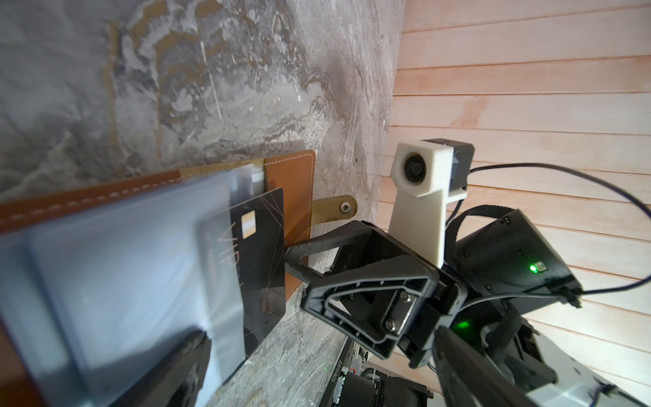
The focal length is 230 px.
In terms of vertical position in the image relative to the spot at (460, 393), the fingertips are further up.
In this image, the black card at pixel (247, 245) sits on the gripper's left.
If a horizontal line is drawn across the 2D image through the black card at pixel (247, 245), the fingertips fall below it.
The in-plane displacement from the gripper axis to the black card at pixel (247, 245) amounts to 3.3 cm left and 2.5 cm up.
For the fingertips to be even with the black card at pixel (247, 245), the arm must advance 3.0 cm.
